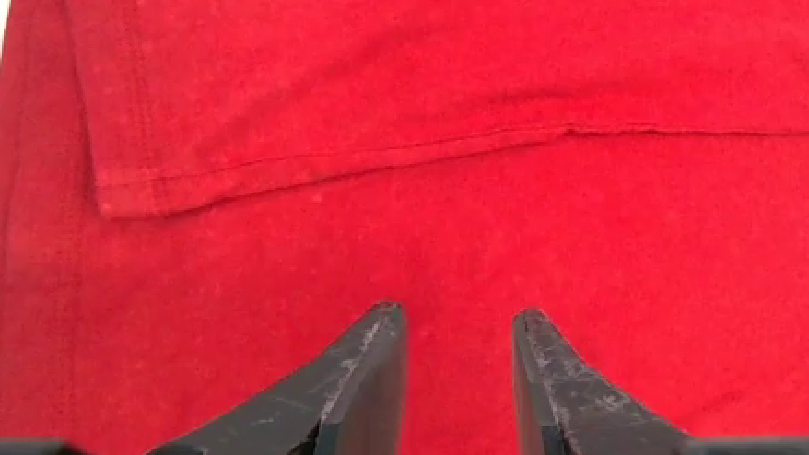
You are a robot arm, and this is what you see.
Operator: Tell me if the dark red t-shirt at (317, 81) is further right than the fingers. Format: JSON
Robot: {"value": false}
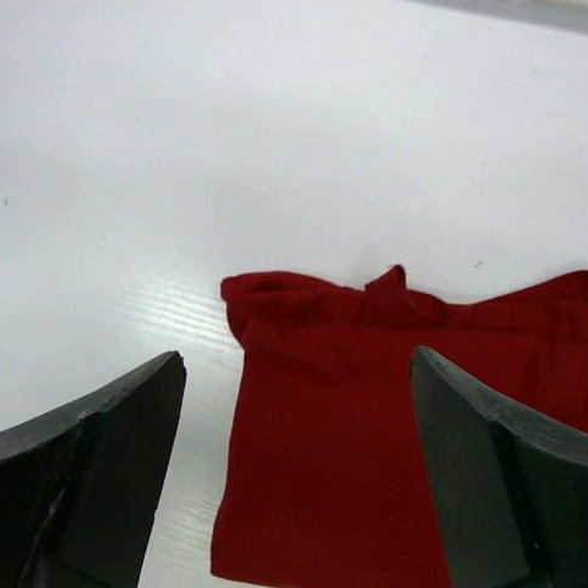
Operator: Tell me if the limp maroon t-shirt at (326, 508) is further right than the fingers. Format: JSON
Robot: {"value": true}
